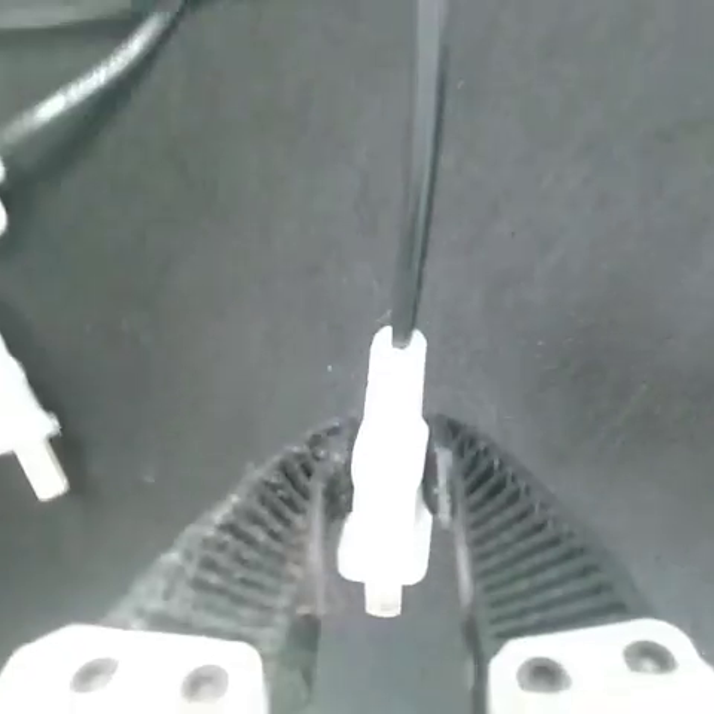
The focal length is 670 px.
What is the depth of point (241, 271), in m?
0.176
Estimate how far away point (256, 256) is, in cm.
17.4
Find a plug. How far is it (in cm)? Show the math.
Position in the image: (388, 448)
Opposite edges: (352, 467), (422, 476)
Size in the image = sqrt((422 - 352)^2 + (476 - 467)^2) = 71 px
Physical size: about 1.3 cm
Depth = focal length * physical size / size in the image = 670 * 1.3 / 71 = 12.3 cm
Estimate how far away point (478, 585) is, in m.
0.088
